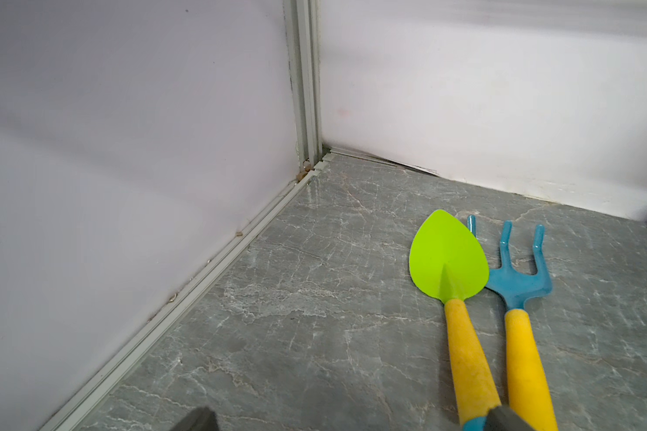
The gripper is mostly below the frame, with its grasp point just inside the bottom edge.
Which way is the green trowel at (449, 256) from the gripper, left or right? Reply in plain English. Right, I think.
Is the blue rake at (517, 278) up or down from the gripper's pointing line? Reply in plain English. It's down.
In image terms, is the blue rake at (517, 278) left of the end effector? nope
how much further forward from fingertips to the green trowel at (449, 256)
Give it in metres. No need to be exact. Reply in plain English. 0.19 m or so.
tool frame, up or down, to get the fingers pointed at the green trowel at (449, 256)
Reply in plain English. Go down.
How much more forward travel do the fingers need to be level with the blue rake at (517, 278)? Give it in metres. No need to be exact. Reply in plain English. 0.17 m along the approach axis.
